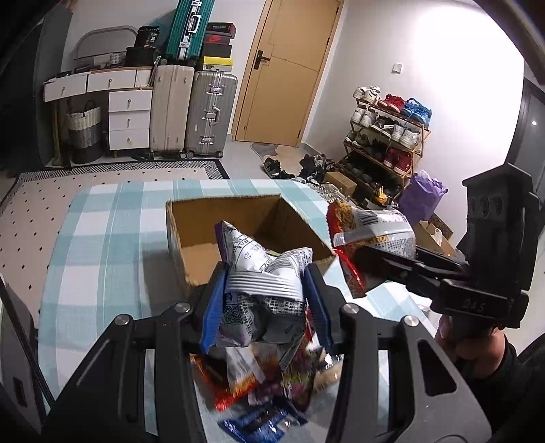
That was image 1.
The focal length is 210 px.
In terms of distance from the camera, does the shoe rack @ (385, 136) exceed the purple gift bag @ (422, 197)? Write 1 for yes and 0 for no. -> 1
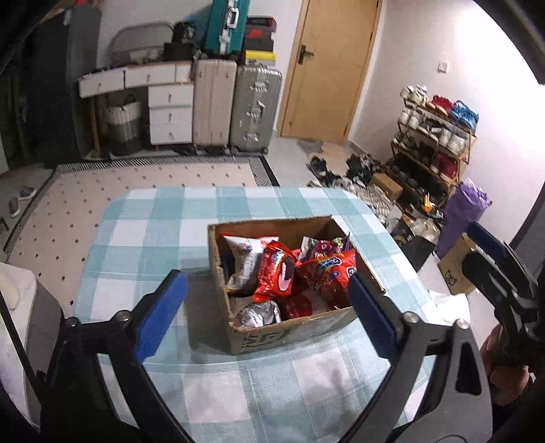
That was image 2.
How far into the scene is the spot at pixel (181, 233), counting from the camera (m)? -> 0.4 meters
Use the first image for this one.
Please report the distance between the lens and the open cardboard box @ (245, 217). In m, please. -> 0.4 meters
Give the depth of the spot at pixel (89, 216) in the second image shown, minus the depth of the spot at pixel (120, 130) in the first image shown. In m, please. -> -0.4 meters
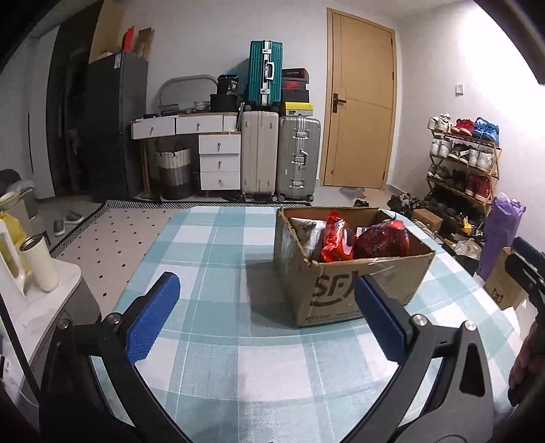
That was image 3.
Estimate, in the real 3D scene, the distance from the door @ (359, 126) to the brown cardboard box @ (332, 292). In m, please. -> 2.6 meters
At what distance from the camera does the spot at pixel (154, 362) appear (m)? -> 0.2 meters
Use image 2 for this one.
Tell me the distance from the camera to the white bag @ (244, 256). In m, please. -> 0.3 meters
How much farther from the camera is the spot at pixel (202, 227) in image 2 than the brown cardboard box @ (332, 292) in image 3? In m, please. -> 0.2 meters
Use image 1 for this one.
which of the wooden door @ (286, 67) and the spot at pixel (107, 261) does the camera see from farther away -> The wooden door @ (286, 67)
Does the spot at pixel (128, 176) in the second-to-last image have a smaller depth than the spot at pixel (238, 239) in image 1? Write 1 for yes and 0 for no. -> 0
